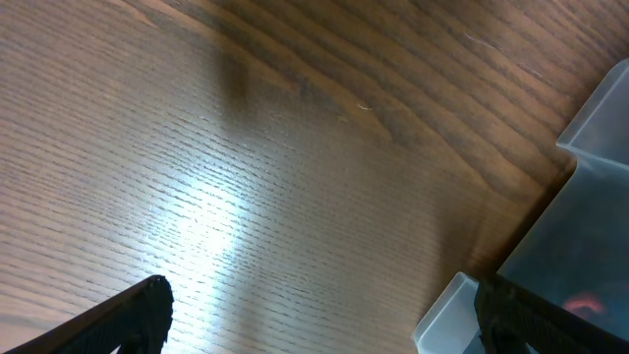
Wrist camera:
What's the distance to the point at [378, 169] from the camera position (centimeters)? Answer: Roughly 19.1 cm.
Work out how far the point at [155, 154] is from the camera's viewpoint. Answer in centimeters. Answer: It's about 17.0 cm away.
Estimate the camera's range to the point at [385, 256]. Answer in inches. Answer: Roughly 8.2 in.
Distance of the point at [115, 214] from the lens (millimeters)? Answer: 176 mm.
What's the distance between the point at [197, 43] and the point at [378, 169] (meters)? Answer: About 0.119 m apart.
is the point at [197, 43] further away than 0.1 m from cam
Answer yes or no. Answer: Yes
